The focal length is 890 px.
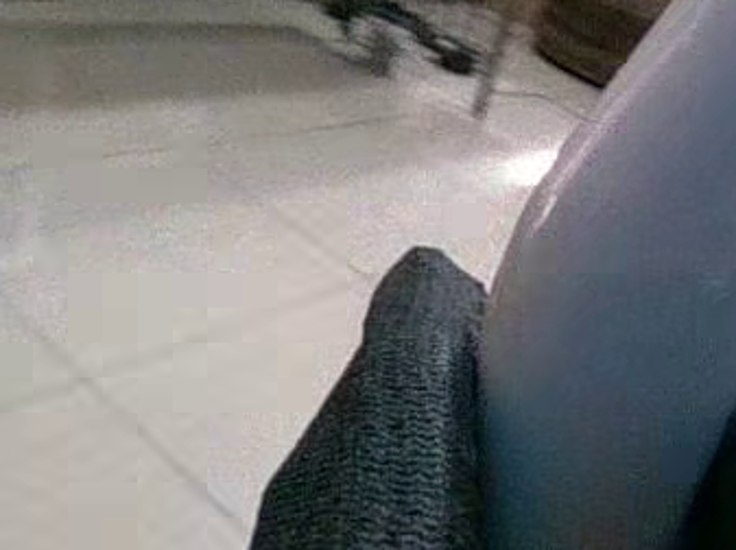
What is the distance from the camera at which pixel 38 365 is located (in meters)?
1.116

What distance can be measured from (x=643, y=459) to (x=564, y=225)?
1.8cm

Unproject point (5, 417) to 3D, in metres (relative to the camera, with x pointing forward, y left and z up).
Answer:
(1.029, 0.389, -0.154)

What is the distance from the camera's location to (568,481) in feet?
0.222

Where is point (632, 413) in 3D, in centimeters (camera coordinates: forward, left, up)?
(6.4, -1.9, -1.0)

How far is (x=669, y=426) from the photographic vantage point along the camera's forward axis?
0.208ft

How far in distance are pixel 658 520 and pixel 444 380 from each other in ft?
0.065

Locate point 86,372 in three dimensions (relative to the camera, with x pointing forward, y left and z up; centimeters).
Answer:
(112.1, 33.3, -11.5)

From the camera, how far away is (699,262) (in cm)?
5.9

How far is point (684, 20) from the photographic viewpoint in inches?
2.49

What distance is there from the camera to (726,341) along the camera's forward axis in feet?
0.199

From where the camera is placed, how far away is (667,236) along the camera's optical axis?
0.196 feet

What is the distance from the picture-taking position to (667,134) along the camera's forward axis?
0.060 m

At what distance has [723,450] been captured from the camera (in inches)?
2.55

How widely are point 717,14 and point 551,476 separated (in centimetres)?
3.7
